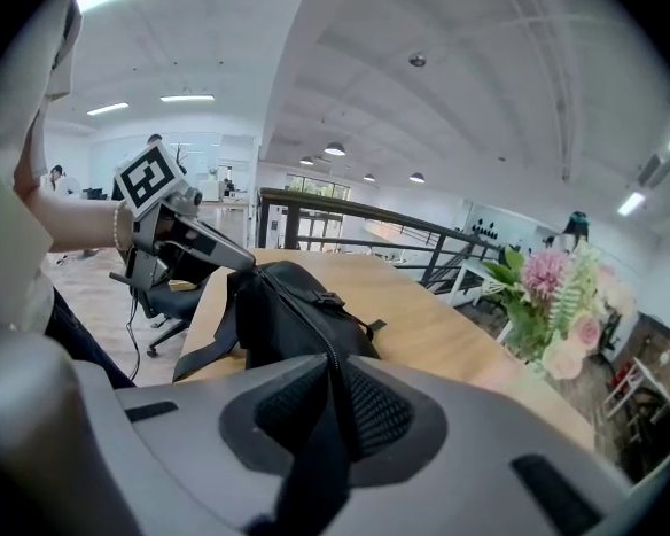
Query: The surface at (291,233) further away than the surface at (311,270)?
A. Yes
B. No
Result: A. Yes
Query: So how far away from us is the surface at (251,256) in this picture?
A. 20 cm
B. 5 cm
C. 10 cm
Result: A. 20 cm
Query: Tell me the distance from the viewpoint to the surface at (226,251).
A. 85 cm
B. 18 cm
C. 184 cm
D. 39 cm
Result: B. 18 cm
Query: From the camera, how far is the surface at (369,113)?
A. 694 cm
B. 336 cm
Result: B. 336 cm
